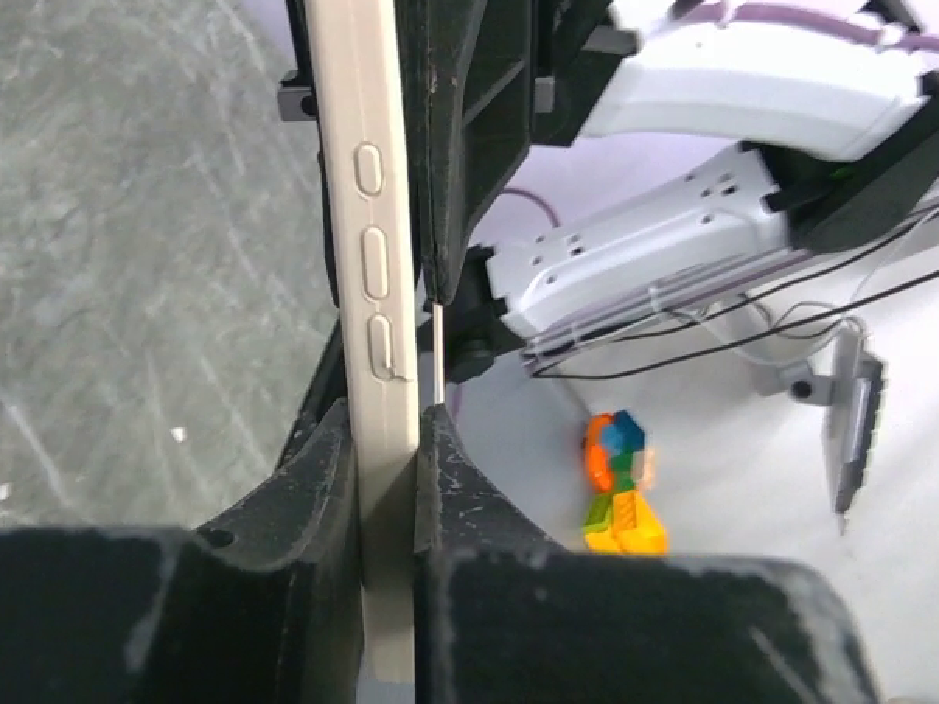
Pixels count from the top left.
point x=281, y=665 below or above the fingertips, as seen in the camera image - below
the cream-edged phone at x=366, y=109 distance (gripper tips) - 74 millimeters
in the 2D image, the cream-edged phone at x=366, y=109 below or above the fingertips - above
